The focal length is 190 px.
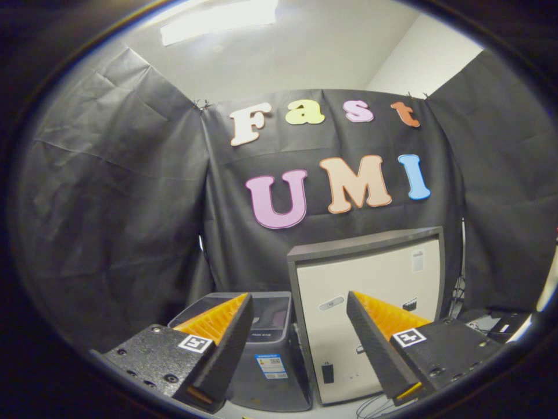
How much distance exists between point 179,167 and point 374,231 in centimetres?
93.9

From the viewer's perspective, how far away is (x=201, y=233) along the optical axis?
88.1cm

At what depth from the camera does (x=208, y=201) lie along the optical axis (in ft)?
2.840

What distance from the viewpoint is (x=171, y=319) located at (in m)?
0.525

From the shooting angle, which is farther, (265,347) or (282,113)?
(282,113)

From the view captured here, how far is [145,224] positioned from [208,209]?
342 millimetres

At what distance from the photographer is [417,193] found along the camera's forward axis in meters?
0.747

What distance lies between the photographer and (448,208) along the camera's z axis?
701 mm

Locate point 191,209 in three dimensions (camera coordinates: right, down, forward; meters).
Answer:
(-0.410, -0.005, 0.827)

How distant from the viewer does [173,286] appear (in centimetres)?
61.9

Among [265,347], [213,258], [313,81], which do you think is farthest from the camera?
[313,81]

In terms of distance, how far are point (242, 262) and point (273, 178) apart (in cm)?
44.5

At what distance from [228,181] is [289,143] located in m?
0.352

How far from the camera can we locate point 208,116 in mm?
976

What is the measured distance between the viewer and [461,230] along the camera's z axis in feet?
2.203

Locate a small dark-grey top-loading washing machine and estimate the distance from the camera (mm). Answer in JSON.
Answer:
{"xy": [269, 355], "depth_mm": 320}

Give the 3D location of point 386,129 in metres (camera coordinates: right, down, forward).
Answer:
(0.565, -0.510, 0.827)
